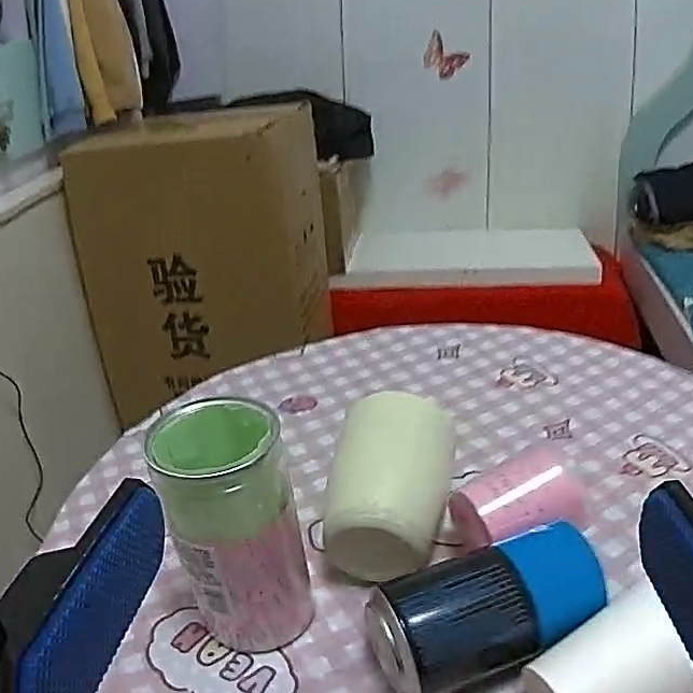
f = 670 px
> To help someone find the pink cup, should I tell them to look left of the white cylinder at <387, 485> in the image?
No
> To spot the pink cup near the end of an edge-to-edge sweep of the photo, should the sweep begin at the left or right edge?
Left
